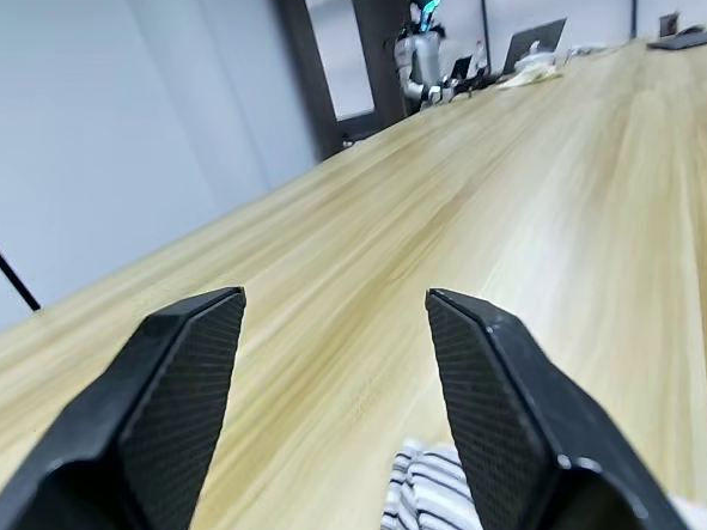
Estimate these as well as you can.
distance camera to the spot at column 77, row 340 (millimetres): 541
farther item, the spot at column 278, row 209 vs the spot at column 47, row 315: spot at column 278, row 209
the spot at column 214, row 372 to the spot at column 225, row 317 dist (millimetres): 15
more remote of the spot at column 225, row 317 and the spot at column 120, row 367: spot at column 225, row 317
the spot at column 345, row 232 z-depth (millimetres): 652
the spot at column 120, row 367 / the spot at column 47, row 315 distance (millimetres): 828
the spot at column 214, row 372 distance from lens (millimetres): 80
